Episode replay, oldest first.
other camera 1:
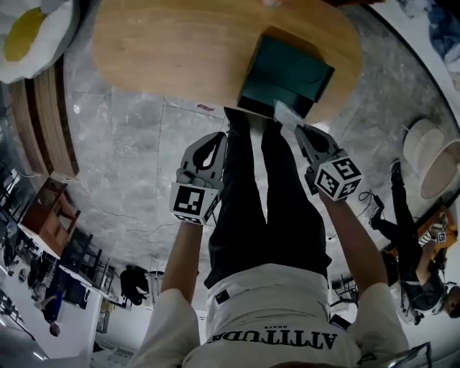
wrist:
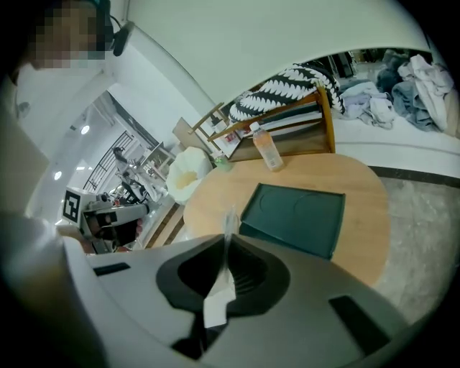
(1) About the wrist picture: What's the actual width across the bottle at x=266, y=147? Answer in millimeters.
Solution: Maybe 65 millimetres.
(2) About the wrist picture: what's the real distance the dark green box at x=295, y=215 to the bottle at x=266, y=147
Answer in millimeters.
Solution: Around 244 millimetres.
